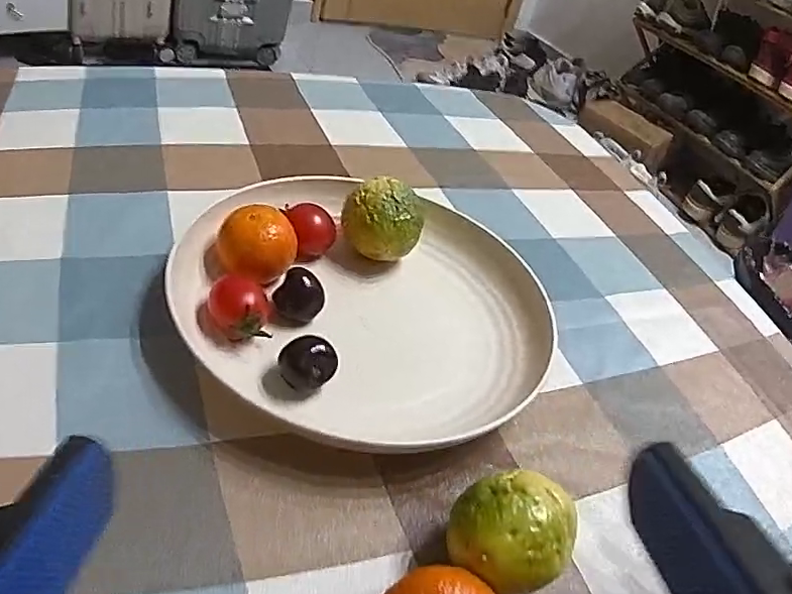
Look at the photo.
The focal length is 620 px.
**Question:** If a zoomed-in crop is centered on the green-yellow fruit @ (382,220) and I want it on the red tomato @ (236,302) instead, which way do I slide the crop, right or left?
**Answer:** left

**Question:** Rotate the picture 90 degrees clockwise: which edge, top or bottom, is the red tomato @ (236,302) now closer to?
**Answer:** top

